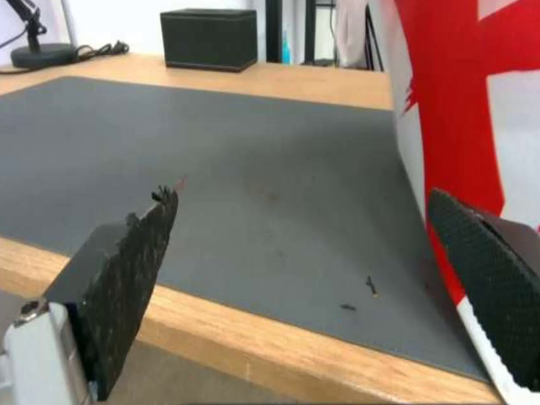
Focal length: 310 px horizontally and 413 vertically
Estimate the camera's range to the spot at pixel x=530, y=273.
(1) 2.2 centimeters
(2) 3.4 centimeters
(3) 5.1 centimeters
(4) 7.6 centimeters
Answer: 4
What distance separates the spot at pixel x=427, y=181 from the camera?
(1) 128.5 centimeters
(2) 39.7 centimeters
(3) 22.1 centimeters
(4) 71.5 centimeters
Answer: 3
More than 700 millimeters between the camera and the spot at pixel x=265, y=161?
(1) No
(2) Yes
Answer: 1
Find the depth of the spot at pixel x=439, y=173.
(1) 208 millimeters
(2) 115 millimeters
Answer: 1
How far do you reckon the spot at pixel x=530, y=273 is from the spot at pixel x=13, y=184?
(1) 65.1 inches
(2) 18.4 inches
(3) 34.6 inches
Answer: 2
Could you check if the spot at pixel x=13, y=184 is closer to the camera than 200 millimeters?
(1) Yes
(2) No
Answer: 2
